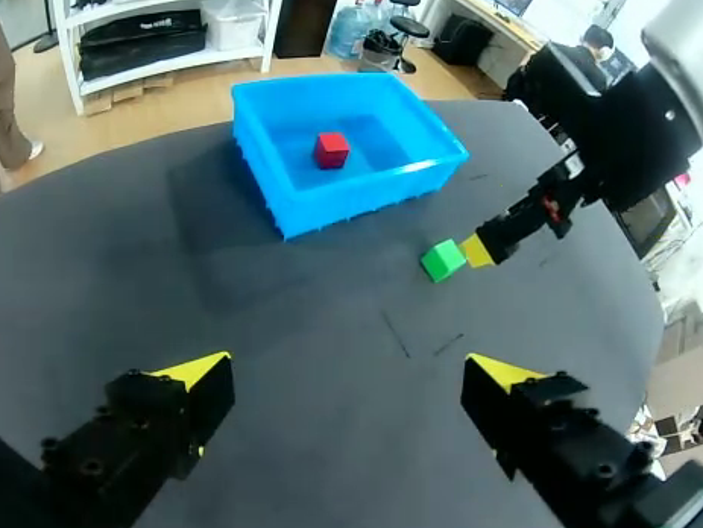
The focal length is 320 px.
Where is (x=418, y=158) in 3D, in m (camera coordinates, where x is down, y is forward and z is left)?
(-0.137, 0.397, -0.088)

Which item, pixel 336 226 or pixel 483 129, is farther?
pixel 483 129

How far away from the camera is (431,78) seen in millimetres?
2048

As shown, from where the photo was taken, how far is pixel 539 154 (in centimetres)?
56.9

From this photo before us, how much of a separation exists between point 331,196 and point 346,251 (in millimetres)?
66

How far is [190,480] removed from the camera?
0.591 ft

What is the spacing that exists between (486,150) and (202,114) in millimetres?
1328

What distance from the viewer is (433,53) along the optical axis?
234.9cm

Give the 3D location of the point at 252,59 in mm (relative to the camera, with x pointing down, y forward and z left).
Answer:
(-1208, 1556, 590)

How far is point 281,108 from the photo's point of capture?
0.333 meters

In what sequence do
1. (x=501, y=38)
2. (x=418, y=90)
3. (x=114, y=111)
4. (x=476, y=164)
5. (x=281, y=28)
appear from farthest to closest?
(x=501, y=38)
(x=418, y=90)
(x=281, y=28)
(x=114, y=111)
(x=476, y=164)

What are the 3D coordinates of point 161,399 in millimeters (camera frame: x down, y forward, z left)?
(35, 64, 46)

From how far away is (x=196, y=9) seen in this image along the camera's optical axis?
3.937 ft

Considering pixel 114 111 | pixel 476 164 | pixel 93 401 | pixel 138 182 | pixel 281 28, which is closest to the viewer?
pixel 93 401

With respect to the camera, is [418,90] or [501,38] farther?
[501,38]

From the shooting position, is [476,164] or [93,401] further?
[476,164]

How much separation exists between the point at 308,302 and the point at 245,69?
1.791 m

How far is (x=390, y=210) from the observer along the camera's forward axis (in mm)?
355

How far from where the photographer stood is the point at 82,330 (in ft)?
0.652

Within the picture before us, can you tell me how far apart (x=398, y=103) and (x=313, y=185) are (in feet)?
0.575

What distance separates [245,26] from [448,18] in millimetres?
1810

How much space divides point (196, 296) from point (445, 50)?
2862 mm

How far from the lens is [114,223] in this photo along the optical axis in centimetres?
24.9
